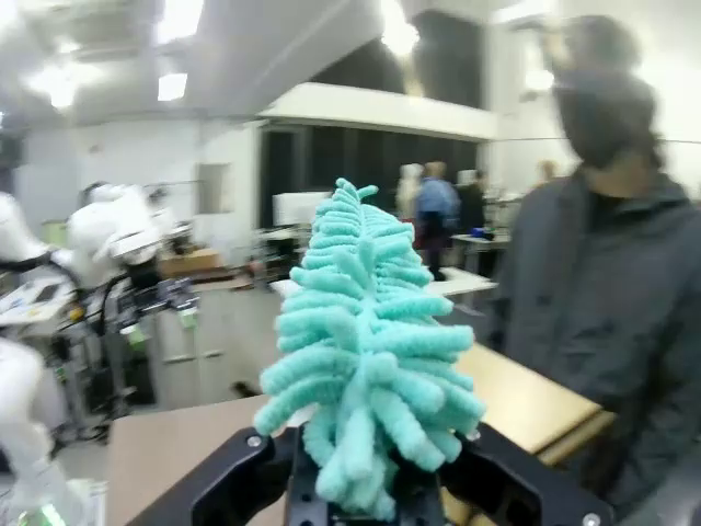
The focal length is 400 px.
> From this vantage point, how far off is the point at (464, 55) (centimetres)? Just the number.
650.6
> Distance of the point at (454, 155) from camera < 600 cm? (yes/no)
no
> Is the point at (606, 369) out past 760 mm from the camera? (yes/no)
no
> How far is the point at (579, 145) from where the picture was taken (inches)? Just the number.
20.0
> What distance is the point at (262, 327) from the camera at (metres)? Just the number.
3.991
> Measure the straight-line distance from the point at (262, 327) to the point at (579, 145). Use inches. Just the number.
149.0
